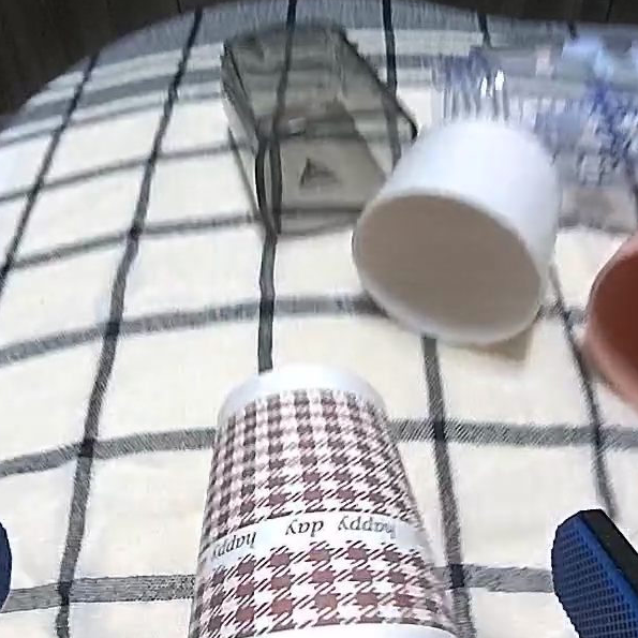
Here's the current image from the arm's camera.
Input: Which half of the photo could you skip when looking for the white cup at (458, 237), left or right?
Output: left
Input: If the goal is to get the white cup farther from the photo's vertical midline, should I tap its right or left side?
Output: left
